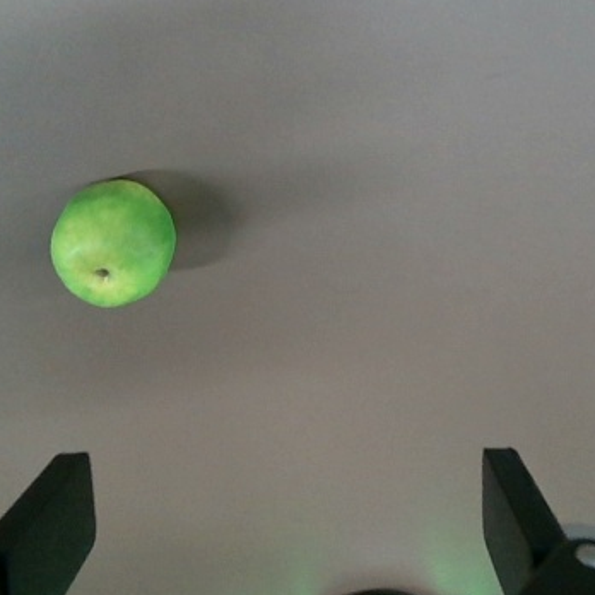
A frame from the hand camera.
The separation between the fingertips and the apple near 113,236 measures 28.0 cm.
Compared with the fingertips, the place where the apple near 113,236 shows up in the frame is higher.
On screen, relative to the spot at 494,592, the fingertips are higher.
